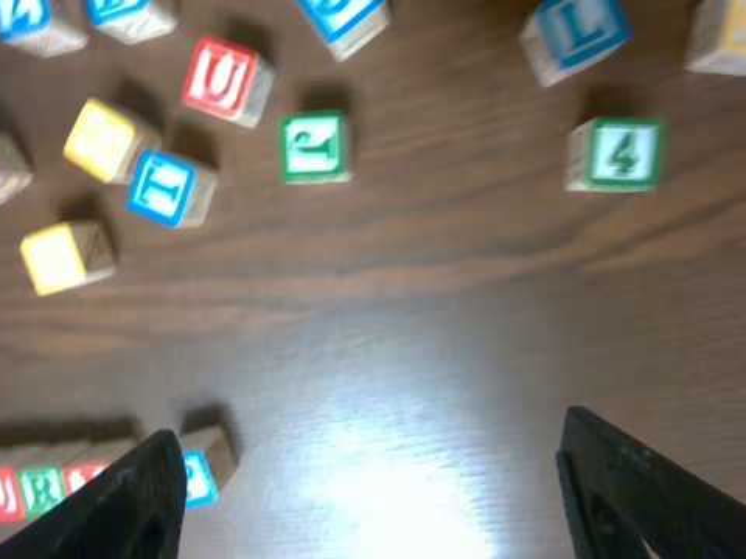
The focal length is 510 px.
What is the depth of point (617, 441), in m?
0.077
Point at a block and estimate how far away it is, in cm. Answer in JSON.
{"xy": [230, 76], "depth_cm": 23.9}
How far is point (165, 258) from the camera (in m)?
0.289
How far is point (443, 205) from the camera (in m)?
0.263
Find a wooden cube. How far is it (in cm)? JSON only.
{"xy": [69, 256], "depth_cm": 26.4}
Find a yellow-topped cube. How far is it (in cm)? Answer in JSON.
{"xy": [109, 134], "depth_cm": 25.2}
